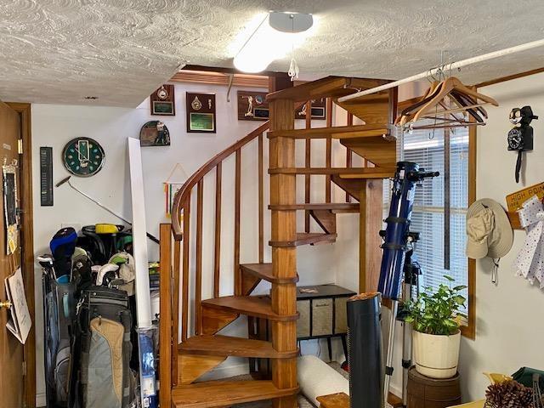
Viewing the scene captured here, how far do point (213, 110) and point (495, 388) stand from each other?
280cm

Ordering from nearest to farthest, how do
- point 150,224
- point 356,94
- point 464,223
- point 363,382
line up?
point 363,382 → point 356,94 → point 464,223 → point 150,224

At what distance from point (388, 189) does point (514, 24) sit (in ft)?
7.16

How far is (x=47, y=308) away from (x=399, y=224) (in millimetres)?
2274

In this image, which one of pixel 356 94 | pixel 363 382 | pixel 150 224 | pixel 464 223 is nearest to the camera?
pixel 363 382

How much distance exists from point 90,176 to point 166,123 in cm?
67

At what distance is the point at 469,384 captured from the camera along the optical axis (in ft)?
9.87

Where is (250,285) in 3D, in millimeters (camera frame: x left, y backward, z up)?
(165, -3896, -616)

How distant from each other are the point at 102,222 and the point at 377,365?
2480 mm

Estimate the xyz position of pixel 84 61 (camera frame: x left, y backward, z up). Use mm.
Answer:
(821, -2248, 624)

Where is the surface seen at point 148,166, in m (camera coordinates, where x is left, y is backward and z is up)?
(0.92, -3.82, 0.28)

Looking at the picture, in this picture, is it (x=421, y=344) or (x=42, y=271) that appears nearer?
(x=421, y=344)

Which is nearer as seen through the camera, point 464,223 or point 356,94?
point 356,94

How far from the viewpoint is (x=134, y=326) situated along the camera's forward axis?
3.31 meters

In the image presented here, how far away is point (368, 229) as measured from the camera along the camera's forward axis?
3365 mm

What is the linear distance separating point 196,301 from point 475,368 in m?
1.90

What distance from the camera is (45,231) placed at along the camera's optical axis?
3.57m

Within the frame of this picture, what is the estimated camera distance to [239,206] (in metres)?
3.98

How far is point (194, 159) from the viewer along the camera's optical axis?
13.0 feet

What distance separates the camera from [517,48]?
163cm

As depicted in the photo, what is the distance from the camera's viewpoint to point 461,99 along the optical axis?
2256 mm

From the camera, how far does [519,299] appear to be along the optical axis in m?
2.70
